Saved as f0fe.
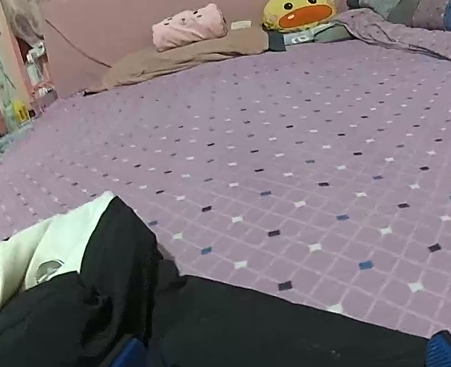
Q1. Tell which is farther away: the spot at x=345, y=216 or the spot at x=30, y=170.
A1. The spot at x=30, y=170

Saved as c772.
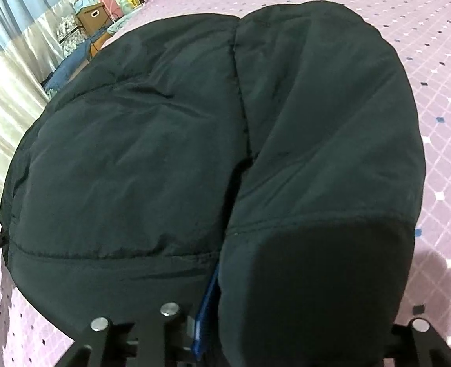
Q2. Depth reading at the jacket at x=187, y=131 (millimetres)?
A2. 151 millimeters

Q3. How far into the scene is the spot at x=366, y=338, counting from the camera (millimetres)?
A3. 54 millimeters

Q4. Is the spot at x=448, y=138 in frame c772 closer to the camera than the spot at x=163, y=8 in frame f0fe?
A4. Yes

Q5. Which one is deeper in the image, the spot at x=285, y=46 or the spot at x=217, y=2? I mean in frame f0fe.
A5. The spot at x=217, y=2

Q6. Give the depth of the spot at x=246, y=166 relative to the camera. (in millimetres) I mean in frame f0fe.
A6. 345 millimeters

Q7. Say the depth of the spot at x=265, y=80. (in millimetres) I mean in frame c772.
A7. 144 millimeters

